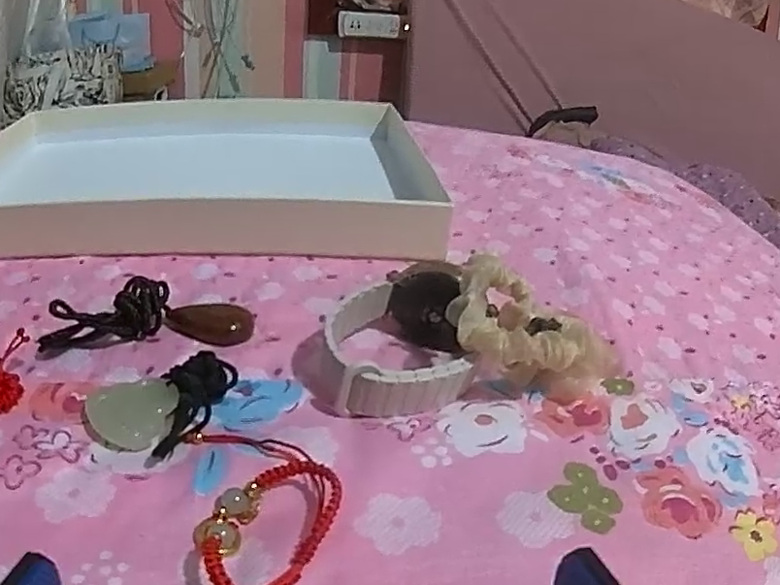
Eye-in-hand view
Query: Looking at this photo, what's the depth of the watch near (370, 391)?
Result: Depth: 21.3 cm.
Query: Camera-wise, the pink headboard near (509, 36) or the sheer cream scrunchie near (547, 351), which is closer?
Result: That's the sheer cream scrunchie.
Query: For a 5 cm opening, is the pendant near (127, 417) narrow enough?
Result: Yes
Query: Length of the straight line joining the sheer cream scrunchie near (547, 351) and the watch near (370, 391)?
Result: ~7.4 cm
Query: What depth does the camera see the pendant near (127, 417) at?
Result: Somewhere near 21.0 cm.
